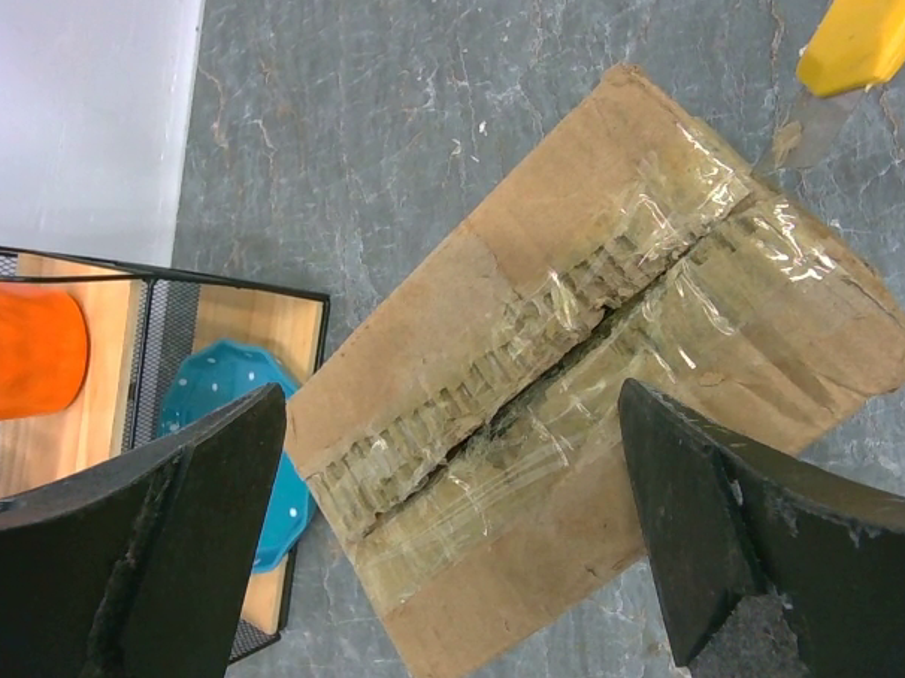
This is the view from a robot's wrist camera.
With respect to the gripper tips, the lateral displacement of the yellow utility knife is 80 millimetres right.
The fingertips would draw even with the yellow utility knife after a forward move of 33 millimetres.
